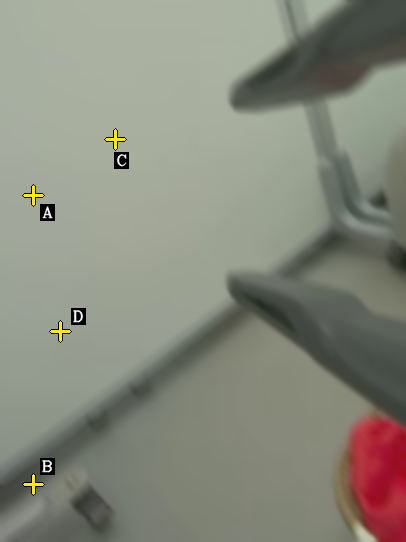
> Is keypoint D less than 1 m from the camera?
yes
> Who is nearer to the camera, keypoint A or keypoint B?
keypoint A
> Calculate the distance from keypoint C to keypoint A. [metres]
0.152 m
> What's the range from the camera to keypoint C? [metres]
0.637 m
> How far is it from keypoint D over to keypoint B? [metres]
0.261 m
